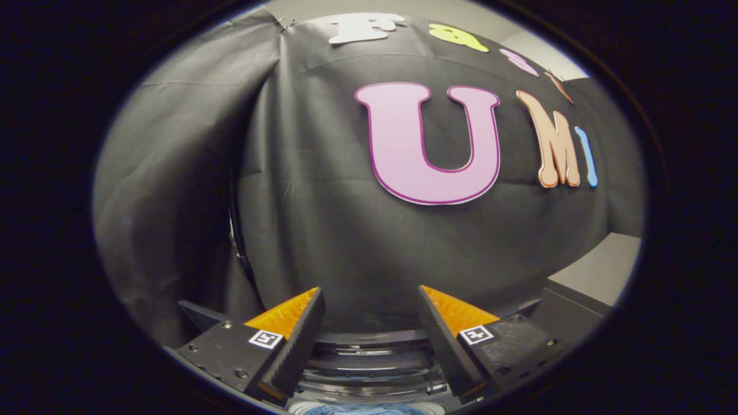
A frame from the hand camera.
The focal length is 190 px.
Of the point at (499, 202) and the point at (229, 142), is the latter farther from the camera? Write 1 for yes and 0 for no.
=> 0
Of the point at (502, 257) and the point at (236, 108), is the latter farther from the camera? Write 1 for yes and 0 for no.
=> 0
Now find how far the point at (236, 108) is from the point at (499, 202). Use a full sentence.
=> The vector from the point at (499, 202) to the point at (236, 108) has a length of 23.0 inches.
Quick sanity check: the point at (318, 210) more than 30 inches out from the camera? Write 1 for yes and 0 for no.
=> 0
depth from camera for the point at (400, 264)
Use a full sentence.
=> The distance from the camera to the point at (400, 264) is 13.9 inches.
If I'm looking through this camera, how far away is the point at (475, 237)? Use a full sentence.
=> Relative to the camera, the point at (475, 237) sits at a depth of 13.4 inches.
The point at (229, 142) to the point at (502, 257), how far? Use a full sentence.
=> A string stretched from the point at (229, 142) to the point at (502, 257) would measure 24.8 inches.
